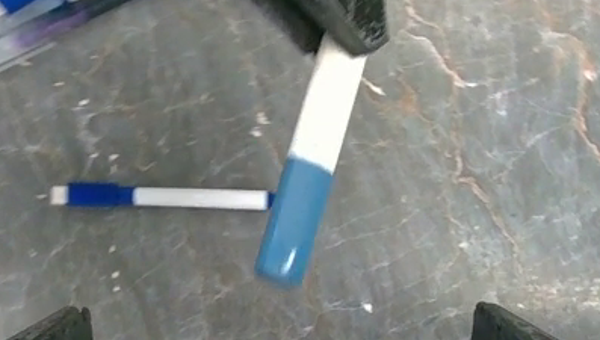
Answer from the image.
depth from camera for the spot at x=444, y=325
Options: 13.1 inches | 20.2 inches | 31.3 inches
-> 13.1 inches
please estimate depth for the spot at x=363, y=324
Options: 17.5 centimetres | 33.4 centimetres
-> 33.4 centimetres
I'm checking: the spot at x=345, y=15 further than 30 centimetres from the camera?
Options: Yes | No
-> No
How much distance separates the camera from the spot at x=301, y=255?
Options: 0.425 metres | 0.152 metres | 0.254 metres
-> 0.152 metres
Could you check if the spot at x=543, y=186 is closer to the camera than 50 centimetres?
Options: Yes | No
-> Yes
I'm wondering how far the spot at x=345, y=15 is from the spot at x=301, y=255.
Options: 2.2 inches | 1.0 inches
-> 2.2 inches
